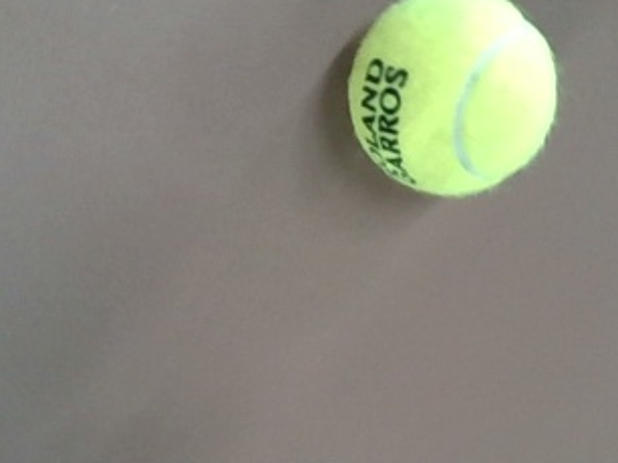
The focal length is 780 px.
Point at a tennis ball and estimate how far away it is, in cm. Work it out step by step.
Position in the image: (453, 91)
Edges: (378, 18), (526, 166)
Size in pixels = √((526 − 378)² + (166 − 18)²) = 209 px
Actual size ≈ 6.7 cm
Distance from the camera = focal length × actual size ÷ size in pixels = 780 × 6.7 ÷ 209 = 25.0 cm
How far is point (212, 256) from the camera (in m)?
0.292
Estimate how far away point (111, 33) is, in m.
0.263
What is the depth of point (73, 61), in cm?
26.2
